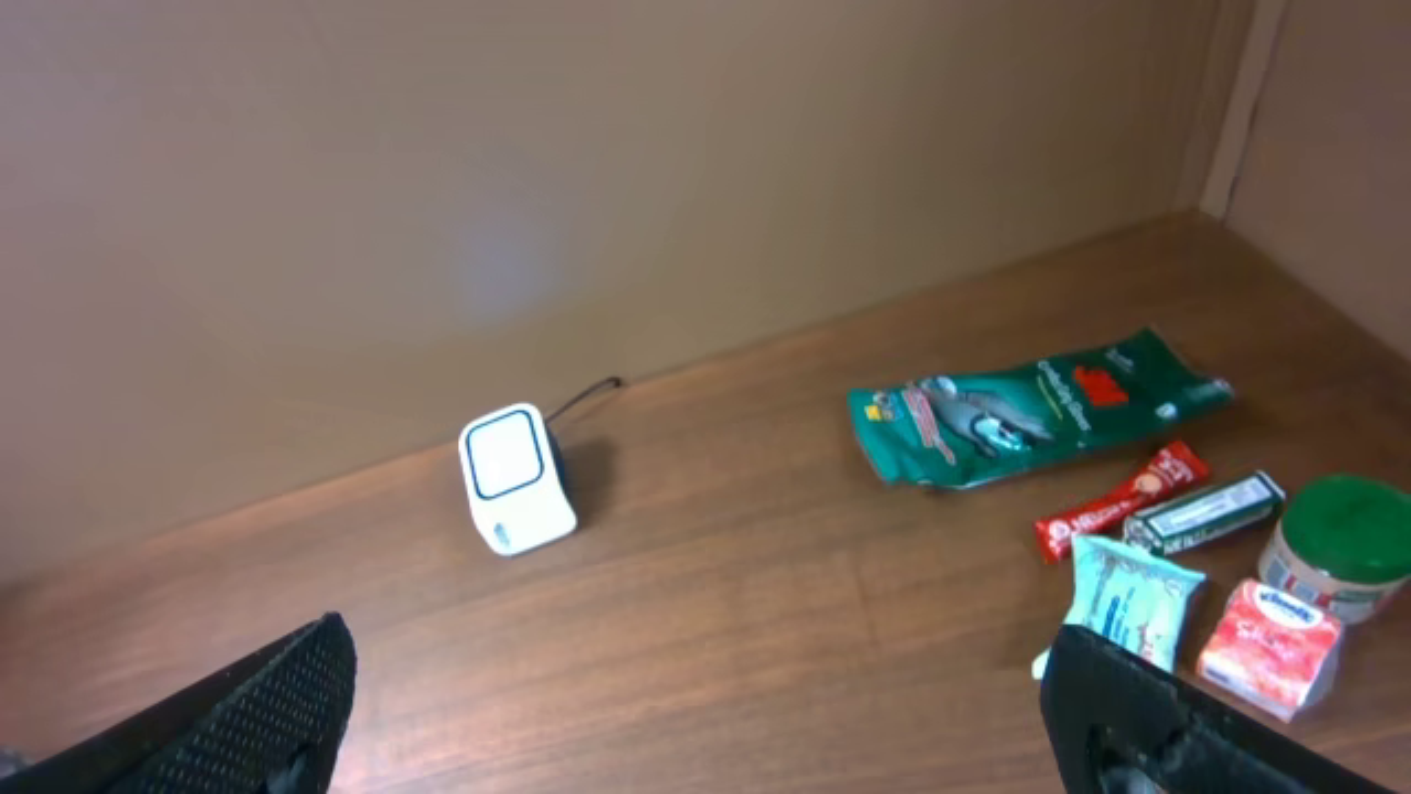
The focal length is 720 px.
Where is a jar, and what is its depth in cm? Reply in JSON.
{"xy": [1334, 559], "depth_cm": 43.4}
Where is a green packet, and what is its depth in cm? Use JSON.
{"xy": [957, 431], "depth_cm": 64.1}
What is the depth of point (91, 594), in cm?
85.3
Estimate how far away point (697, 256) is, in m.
0.74
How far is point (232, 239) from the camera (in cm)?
64.5
